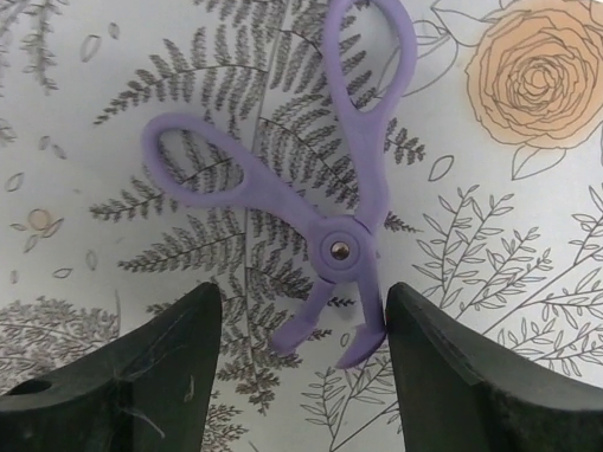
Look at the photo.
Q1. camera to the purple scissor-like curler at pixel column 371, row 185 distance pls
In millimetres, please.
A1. 149 mm

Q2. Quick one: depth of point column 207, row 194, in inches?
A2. 6 in

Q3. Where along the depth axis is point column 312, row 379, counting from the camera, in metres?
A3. 0.17 m

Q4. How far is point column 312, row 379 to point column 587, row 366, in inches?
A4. 3 in

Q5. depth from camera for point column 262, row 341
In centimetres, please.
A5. 17 cm

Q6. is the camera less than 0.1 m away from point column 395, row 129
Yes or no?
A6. no

